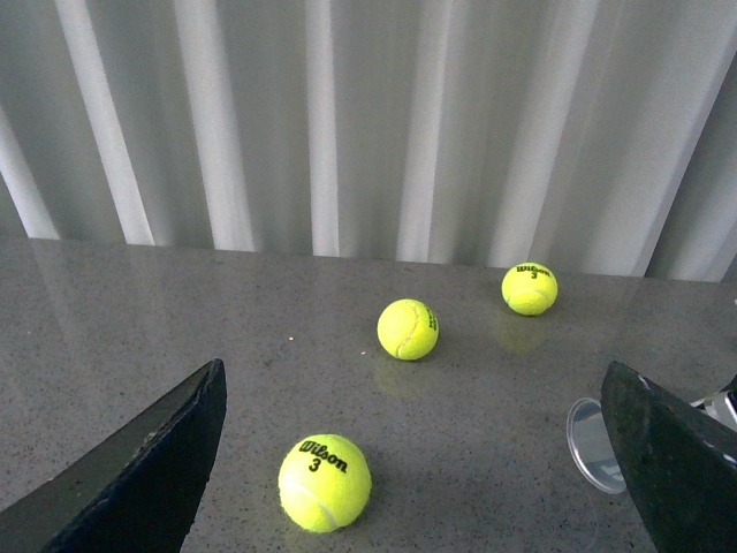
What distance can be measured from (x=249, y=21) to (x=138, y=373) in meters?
0.431

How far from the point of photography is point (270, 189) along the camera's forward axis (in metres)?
0.684

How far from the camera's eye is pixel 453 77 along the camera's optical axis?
1.850 ft

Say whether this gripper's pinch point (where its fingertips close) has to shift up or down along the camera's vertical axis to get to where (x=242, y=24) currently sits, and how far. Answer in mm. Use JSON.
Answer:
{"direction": "up", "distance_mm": 335}

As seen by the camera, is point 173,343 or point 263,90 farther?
point 263,90

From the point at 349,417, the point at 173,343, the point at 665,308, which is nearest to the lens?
the point at 349,417

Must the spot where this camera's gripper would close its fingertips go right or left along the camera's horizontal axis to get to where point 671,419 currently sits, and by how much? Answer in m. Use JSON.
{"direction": "right", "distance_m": 0.044}

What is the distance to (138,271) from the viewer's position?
65.4 cm

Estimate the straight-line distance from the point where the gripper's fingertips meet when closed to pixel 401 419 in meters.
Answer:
0.360

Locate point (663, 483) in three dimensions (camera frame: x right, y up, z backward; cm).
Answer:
(5.3, -3.6, -8.2)

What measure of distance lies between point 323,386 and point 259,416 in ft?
0.235

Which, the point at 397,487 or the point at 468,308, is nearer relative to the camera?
the point at 397,487

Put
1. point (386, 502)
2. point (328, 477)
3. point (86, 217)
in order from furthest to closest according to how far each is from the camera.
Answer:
1. point (86, 217)
2. point (386, 502)
3. point (328, 477)

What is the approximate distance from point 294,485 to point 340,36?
0.488 m

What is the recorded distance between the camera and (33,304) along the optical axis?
0.572 metres

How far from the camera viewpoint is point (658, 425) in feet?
0.270

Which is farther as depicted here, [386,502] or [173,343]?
[173,343]

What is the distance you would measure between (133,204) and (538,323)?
600 mm

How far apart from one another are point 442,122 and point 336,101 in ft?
0.453

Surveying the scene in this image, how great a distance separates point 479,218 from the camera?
698 millimetres

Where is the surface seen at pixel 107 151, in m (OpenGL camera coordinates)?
(-0.362, 0.183, -0.634)

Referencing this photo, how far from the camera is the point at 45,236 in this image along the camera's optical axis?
728 millimetres

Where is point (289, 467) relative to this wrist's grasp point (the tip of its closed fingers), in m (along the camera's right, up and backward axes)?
(-0.065, -0.110, -0.226)

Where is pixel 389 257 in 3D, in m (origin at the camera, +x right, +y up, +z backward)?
(0.035, 0.041, -0.733)

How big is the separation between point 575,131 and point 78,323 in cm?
67.0

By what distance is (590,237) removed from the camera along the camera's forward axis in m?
0.701

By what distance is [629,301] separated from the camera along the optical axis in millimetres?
657
